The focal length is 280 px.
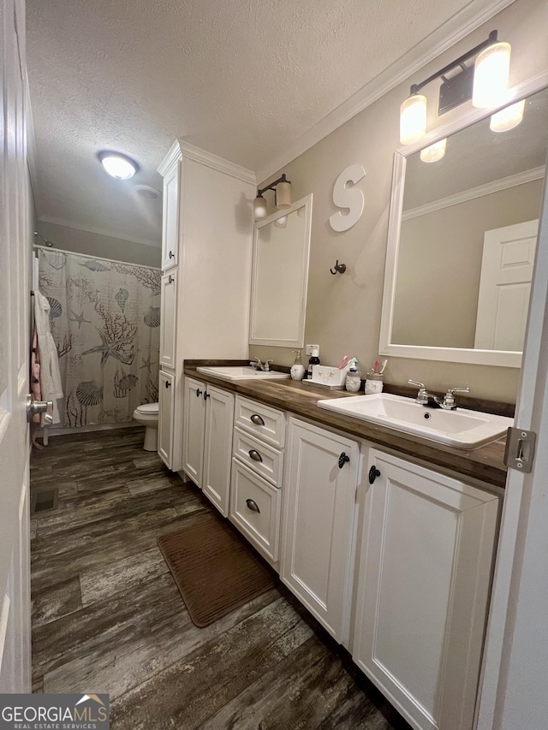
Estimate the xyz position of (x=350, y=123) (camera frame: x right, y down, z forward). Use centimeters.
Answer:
(44, -137, 158)

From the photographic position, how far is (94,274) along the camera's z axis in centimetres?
299

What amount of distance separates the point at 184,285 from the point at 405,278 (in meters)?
1.52

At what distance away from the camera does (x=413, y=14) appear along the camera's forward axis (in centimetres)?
113

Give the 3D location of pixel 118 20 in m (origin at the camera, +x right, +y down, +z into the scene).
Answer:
(-0.68, -1.52, 1.22)

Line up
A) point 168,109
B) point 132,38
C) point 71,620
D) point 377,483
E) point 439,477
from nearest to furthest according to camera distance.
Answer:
point 439,477 → point 377,483 → point 71,620 → point 132,38 → point 168,109

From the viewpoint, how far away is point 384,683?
81 cm

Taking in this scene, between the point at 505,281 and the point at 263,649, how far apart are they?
1.64 metres

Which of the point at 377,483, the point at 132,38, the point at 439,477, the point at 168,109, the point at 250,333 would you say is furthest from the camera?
the point at 250,333

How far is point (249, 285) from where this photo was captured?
2.40 meters

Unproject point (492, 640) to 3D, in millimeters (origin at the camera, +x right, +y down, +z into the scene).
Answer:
(416, 525, 529)

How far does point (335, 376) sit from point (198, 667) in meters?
1.29

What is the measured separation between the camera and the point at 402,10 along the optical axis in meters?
1.12

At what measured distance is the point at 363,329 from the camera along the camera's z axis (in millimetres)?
1518

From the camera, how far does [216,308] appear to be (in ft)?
7.41

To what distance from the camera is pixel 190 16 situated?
119cm

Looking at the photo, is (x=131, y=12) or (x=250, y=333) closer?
(x=131, y=12)

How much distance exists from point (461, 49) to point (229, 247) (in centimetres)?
163

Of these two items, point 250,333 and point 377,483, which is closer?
point 377,483

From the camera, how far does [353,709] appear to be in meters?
0.88

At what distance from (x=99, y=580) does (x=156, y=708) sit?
2.04 ft

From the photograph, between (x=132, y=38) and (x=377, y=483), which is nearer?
(x=377, y=483)

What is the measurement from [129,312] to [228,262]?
164 centimetres
